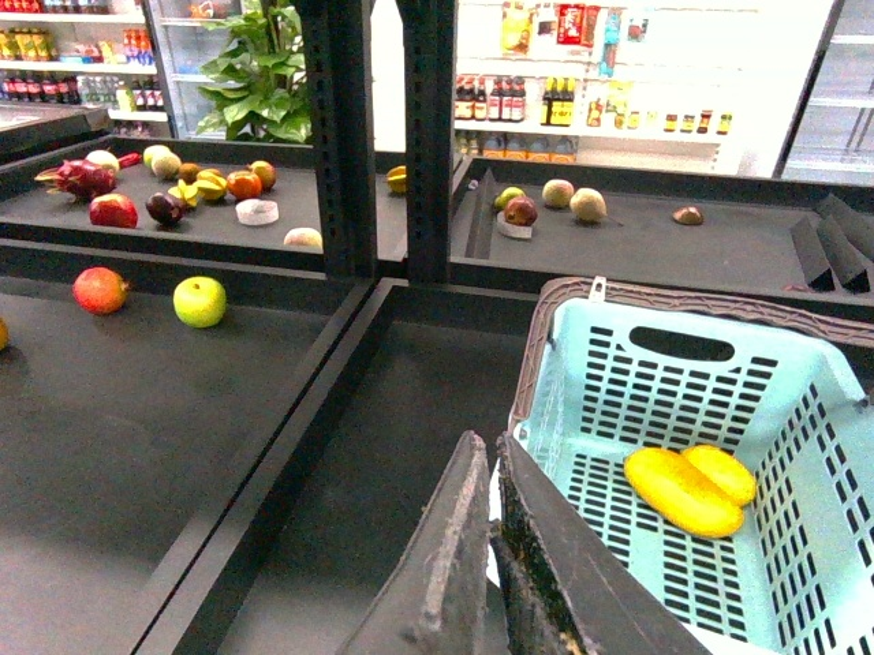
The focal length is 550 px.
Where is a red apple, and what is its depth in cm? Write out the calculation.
Location: (100, 289)
Edges: (90, 311), (111, 269)
Size in the image = √((111 − 90)² + (311 − 269)²) = 47 px
Physical size ≈ 8.0 cm
Depth = focal length × physical size / size in the image = 550 × 8.0 / 47 = 93.6 cm
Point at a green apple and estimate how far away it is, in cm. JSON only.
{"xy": [200, 302], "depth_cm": 88.7}
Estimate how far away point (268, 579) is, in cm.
7.0
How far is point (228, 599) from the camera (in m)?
0.062
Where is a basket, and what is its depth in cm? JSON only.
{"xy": [820, 375], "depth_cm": 53.1}
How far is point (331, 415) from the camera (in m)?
0.698
